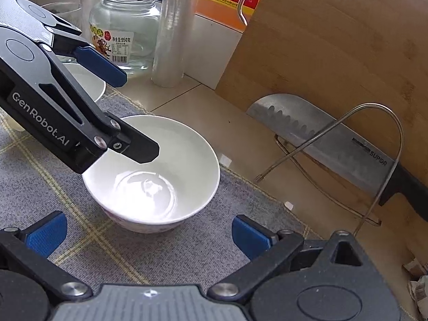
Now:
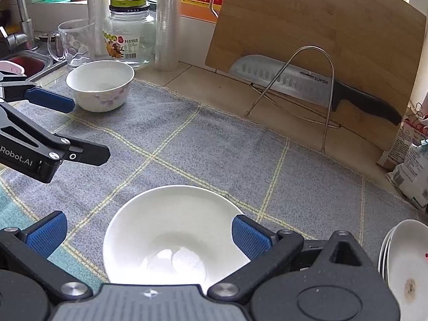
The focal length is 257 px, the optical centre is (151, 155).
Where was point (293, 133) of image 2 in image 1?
[316, 217]
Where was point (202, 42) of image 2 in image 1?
[219, 55]
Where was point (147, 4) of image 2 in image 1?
out of view
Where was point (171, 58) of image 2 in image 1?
[173, 70]
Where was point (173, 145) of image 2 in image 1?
hidden
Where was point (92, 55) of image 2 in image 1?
hidden
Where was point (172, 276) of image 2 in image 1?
out of view
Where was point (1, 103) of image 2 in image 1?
moved
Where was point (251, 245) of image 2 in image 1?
on the gripper
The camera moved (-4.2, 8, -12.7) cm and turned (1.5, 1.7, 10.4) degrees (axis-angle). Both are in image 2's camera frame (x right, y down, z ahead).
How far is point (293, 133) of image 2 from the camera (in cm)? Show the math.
Same point in image 1: (316, 217)
Lens distortion: too large to triangulate
Depth ≈ 37.8 cm
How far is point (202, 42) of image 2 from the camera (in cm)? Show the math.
Same point in image 1: (219, 55)
Lens distortion: too large to triangulate
Depth ≈ 49.3 cm
